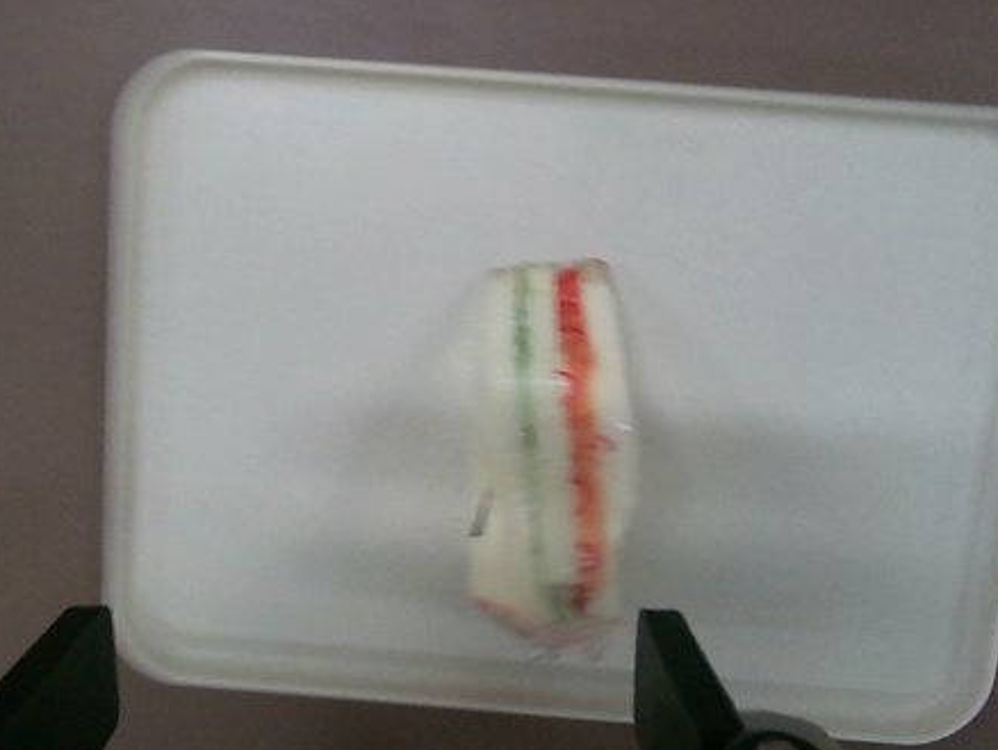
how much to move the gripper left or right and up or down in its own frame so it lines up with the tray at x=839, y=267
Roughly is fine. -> Shift 173 millimeters right and 47 millimeters up.
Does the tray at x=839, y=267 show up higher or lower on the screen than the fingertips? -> The tray at x=839, y=267 is higher in the shot.
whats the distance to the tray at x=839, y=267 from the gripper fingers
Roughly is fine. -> It's 274 millimeters.
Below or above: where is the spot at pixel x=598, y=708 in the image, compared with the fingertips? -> In the image, the spot at pixel x=598, y=708 is below the fingertips.
